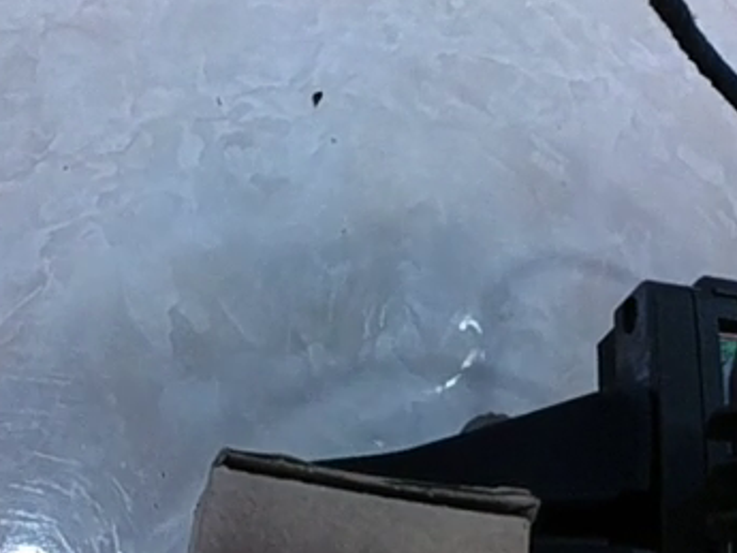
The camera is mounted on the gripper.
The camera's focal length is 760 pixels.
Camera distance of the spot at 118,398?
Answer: The spot at 118,398 lies at roughly 19.3 centimeters from the camera.
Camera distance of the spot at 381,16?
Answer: The spot at 381,16 lies at roughly 28.1 centimeters from the camera.
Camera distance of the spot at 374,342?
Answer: The spot at 374,342 lies at roughly 22.0 centimeters from the camera.
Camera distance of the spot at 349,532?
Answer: The spot at 349,532 lies at roughly 10.2 centimeters from the camera.
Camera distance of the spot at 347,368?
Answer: The spot at 347,368 lies at roughly 21.5 centimeters from the camera.
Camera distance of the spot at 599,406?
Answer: The spot at 599,406 lies at roughly 12.7 centimeters from the camera.
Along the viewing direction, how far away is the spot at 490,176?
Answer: The range from the camera to the spot at 490,176 is 26.1 centimeters.
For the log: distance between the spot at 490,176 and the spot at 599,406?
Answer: The Euclidean distance from the spot at 490,176 to the spot at 599,406 measures 14.6 centimeters.
